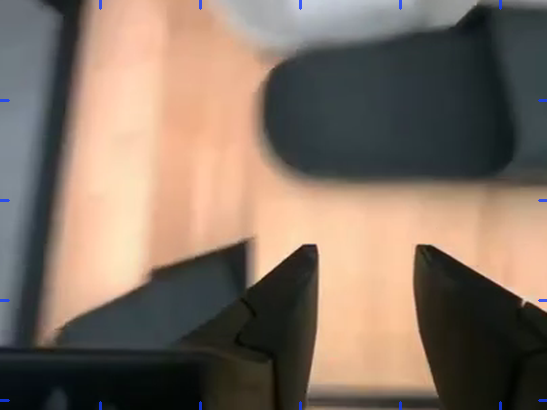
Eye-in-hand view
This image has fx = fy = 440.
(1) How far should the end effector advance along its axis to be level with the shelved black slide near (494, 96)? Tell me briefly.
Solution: I'd say 136 millimeters.
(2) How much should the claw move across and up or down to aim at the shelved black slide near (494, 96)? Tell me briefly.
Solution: 77 millimeters to the right and 22 millimeters up should do it.
